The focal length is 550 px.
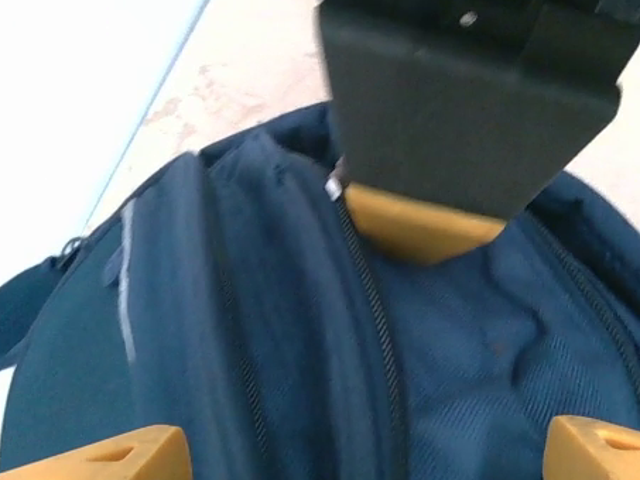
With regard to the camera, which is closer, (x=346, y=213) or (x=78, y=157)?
(x=346, y=213)

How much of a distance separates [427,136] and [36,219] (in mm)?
493

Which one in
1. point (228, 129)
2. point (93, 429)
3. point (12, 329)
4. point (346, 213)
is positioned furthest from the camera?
point (228, 129)

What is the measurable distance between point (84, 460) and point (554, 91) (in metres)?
0.100

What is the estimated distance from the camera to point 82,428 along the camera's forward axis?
0.224m

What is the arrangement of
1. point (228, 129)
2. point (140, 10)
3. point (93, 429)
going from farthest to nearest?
point (140, 10) > point (228, 129) > point (93, 429)

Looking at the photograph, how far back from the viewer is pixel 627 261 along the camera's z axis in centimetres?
16.2

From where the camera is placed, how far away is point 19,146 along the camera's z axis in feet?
1.654

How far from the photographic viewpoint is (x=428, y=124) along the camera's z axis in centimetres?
11.0

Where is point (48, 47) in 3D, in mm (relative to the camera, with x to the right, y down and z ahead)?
(-250, -178, 524)

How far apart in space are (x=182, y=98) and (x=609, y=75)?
46.6cm

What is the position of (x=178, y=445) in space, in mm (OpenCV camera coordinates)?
(-23, 34, 92)

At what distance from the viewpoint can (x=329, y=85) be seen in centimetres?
10.9

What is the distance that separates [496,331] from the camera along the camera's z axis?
0.474 feet

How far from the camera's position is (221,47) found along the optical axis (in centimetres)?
53.4

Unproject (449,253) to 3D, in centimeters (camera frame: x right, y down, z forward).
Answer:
(3.3, 0.3, 13.6)

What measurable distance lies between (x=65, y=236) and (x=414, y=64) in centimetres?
51.0

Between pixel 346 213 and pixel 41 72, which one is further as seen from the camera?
pixel 41 72

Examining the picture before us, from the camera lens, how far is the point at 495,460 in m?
0.125

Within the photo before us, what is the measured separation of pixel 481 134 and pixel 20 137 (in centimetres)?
50.1

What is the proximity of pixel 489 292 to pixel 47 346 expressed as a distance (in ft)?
0.692

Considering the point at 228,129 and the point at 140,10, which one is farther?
the point at 140,10

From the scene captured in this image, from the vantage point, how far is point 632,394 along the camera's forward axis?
0.131 m
